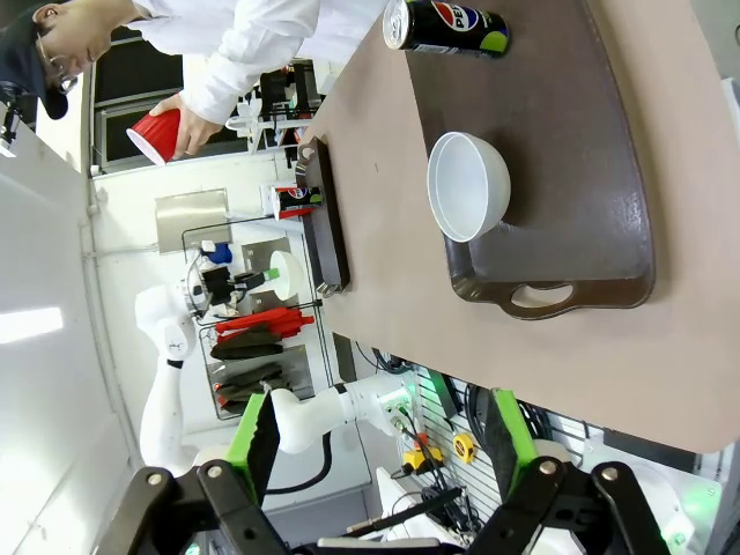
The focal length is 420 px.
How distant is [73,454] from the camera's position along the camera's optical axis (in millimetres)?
2728

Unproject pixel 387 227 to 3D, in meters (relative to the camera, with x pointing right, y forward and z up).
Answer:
(0.022, 0.737, 0.105)

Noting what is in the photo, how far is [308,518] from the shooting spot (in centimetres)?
442.9

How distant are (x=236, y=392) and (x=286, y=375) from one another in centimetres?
61.6

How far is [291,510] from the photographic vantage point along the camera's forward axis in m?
4.404

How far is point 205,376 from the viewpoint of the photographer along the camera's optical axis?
437.4cm

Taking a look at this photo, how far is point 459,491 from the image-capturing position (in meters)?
0.783

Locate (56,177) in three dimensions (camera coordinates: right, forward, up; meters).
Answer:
(-3.138, 3.178, 1.072)

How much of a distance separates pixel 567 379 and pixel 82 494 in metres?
3.899

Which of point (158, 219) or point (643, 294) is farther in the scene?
point (158, 219)

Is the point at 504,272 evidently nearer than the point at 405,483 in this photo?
Yes

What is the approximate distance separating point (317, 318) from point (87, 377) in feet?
8.607

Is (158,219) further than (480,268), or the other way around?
(158,219)

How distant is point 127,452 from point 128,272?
6.562ft

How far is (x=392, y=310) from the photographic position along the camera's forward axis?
0.788 m

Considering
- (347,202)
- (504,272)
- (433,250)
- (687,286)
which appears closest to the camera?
(687,286)

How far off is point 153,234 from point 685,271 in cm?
475.1

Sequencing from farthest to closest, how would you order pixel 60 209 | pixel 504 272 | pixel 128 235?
pixel 128 235 > pixel 60 209 > pixel 504 272

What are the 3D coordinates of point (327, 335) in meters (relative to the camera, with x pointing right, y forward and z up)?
(-0.553, 4.798, -0.567)

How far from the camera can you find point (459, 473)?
0.943 metres

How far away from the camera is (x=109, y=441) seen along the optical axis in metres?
3.460

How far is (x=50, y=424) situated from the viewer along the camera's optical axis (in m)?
2.512

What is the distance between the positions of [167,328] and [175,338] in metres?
0.028
